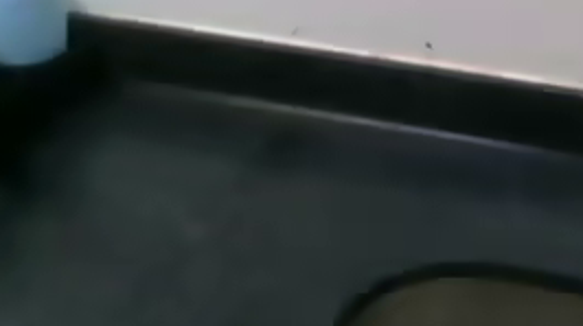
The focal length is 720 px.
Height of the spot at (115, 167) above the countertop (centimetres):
0.0
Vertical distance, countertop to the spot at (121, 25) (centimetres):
4.1
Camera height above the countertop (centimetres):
23.8
